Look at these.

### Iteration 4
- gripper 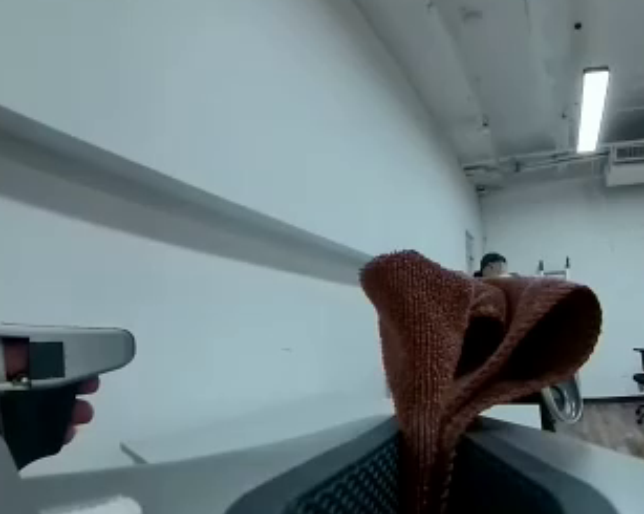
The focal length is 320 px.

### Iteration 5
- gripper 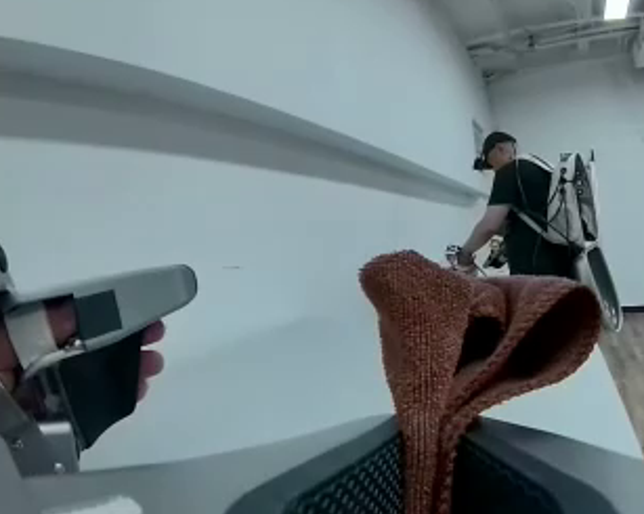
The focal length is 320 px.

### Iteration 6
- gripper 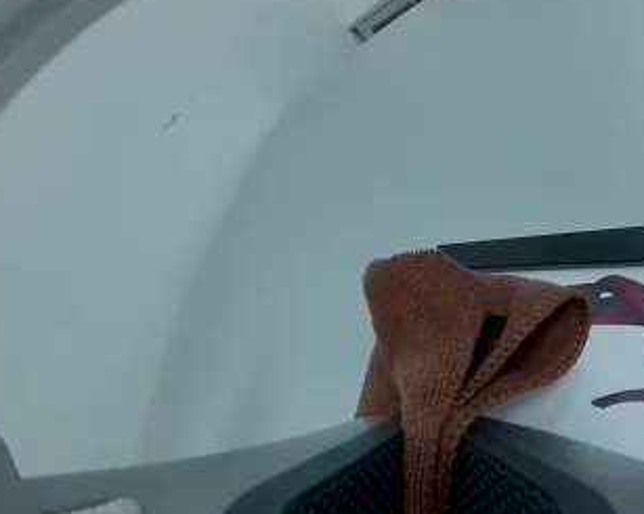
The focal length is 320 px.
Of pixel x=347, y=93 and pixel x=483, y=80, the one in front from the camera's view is pixel x=483, y=80.
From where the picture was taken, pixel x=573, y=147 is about 0.12 meters away.
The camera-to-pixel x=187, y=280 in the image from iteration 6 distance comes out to 0.74 meters.
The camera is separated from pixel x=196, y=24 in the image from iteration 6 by 0.83 meters.
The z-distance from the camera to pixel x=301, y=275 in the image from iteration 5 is 1.25 meters.
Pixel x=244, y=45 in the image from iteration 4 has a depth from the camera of 1.18 meters.
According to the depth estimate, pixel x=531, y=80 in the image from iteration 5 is 2.71 meters from the camera.
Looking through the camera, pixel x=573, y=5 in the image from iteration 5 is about 1.80 meters away.
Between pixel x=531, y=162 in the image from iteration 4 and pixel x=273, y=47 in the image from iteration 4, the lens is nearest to pixel x=273, y=47 in the image from iteration 4.
